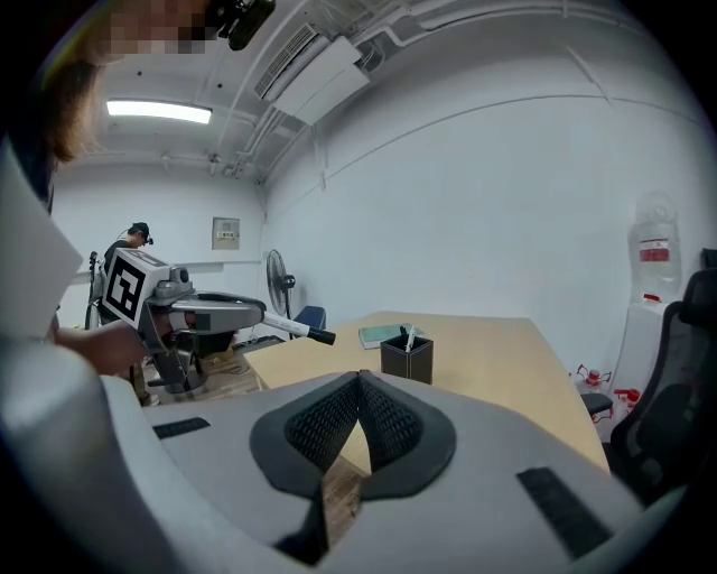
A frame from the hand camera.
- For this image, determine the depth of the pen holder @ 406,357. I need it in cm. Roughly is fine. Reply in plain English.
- Estimated at 31 centimetres.
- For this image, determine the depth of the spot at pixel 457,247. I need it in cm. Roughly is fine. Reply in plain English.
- Estimated at 93 centimetres.
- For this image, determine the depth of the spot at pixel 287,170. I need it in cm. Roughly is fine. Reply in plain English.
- Estimated at 217 centimetres.
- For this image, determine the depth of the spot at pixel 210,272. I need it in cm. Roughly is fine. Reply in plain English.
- Estimated at 217 centimetres.
